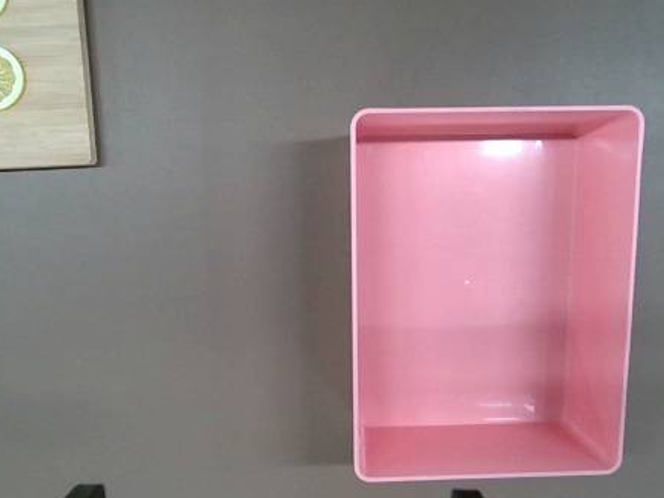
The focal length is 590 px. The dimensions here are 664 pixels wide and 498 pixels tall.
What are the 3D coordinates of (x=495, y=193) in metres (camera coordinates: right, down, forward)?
(0.162, -0.054, 0.587)

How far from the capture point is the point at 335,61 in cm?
57.1

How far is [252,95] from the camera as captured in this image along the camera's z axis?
571mm

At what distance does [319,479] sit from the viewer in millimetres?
607

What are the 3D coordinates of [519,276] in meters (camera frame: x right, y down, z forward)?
(0.191, 0.029, 0.595)

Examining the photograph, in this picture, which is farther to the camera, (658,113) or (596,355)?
(658,113)

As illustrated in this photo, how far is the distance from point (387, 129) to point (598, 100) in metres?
0.21

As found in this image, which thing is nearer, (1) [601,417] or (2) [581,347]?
(1) [601,417]

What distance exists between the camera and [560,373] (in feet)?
1.99

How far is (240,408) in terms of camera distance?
59.7 centimetres

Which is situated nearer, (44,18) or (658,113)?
(44,18)

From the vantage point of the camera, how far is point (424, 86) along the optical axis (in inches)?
22.68

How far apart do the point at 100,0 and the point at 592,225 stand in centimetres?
51.2

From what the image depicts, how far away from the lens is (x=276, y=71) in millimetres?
570

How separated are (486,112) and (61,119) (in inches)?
15.34

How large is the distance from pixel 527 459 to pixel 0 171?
577 mm

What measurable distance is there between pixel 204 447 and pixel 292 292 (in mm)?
190

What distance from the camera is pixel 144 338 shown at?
58.8 centimetres

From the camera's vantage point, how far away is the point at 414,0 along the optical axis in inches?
22.39

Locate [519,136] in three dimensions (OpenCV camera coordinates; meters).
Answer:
(0.184, -0.110, 0.583)

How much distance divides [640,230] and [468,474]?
0.30 m
